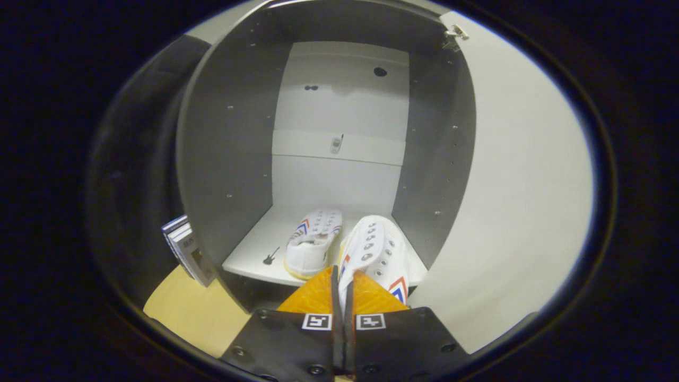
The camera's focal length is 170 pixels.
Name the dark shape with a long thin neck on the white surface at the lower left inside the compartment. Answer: A guitar-shaped sticker or print
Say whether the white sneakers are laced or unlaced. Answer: Unlaced
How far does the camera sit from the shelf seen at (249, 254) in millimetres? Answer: 244 millimeters
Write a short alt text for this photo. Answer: A gripper with orange fingers reaches toward a pair of white sneakers inside a cabinet with dark side walls.
